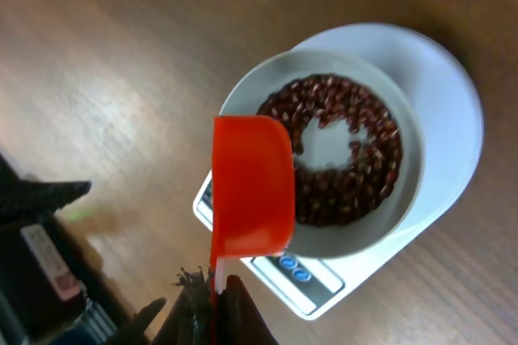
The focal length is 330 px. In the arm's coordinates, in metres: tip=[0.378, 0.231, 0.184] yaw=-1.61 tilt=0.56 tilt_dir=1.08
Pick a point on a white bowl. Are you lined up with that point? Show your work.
White bowl: pixel (331, 144)
Going straight down, the gripper lands at: (326, 188)
Error right in the picture ~ 0.000 m
Error up in the picture ~ 0.029 m
Picture right, in the arm's axes = (cos(yaw), sin(yaw)) = (cos(-1.61), sin(-1.61)) = (-0.039, -0.999)
Picture up, in the arm's axes = (-sin(yaw), cos(yaw)) = (0.999, -0.039)
Move = error right * picture right + error up * picture up = 0.000 * (-0.039, -0.999) + 0.029 * (0.999, -0.039) = (0.029, -0.001) m
New position = tip + move = (0.378, 0.231) + (0.029, -0.001) = (0.407, 0.230) m
Length of the move = sqrt(0.029**2 + (-0.001)**2) = 0.029 m
Lined up (within 0.02 m)? 0.029 >= 0.02, so no
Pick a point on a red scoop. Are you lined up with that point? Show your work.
Red scoop: pixel (252, 182)
Going straight down, the gripper lands at: (326, 188)
Error right in the picture ~ -0.002 m
Error up in the picture ~ 0.027 m
Picture right, in the arm's axes = (cos(yaw), sin(yaw)) = (cos(-1.61), sin(-1.61)) = (-0.039, -0.999)
Picture up, in the arm's axes = (-sin(yaw), cos(yaw)) = (0.999, -0.039)
Move = error right * picture right + error up * picture up = -0.002 * (-0.039, -0.999) + 0.027 * (0.999, -0.039) = (0.027, 0.001) m
New position = tip + move = (0.378, 0.231) + (0.027, 0.001) = (0.405, 0.232) m
Length of the move = sqrt(0.027**2 + 0.001**2) = 0.027 m
Lined up (within 0.02 m)? 0.027 >= 0.02, so no
